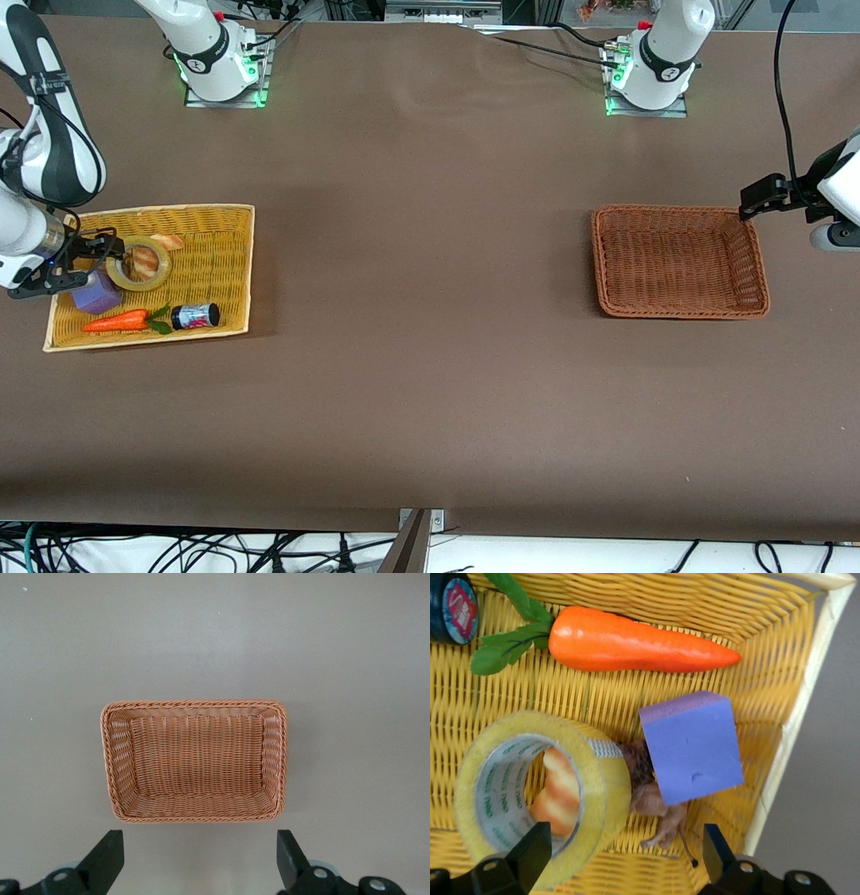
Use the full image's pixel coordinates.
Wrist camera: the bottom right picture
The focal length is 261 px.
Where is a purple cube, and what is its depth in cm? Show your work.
Location: (692, 747)
Edges: (651, 758), (736, 733)
Apparent span = sqrt((736 - 651)^2 + (758 - 733)^2) = 89 px
Actual span: about 5.8 cm
Distance = focal length * actual span / apparent span = 261 * 5.8 / 89 = 17.0 cm
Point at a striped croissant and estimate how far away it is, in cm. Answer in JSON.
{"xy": [557, 794], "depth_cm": 20.6}
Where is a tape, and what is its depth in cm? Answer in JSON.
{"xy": [544, 794], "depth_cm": 21.5}
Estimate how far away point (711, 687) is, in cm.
22.1
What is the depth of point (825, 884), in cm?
9.4
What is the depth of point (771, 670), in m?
0.187
